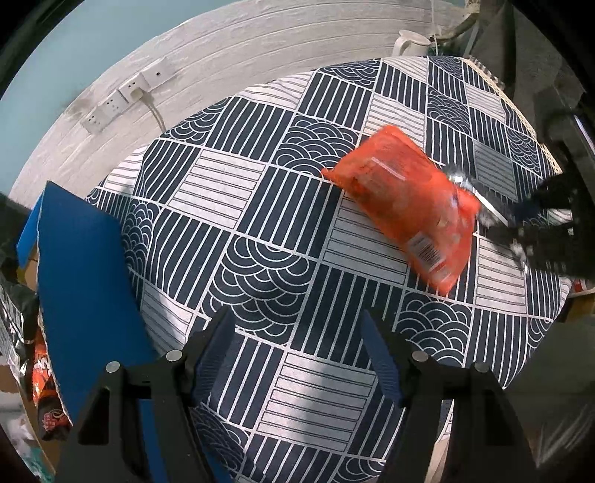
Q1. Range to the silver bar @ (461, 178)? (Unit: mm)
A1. Looks like 177mm.

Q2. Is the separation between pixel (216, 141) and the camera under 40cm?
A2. Yes

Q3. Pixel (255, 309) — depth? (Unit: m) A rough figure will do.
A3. It's about 0.17m away.

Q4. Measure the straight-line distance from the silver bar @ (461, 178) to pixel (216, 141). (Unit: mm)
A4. My estimate is 252mm.

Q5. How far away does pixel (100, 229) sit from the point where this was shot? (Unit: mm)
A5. That's 166mm.

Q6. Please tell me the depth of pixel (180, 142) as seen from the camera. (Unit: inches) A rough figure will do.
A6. That's 8in.

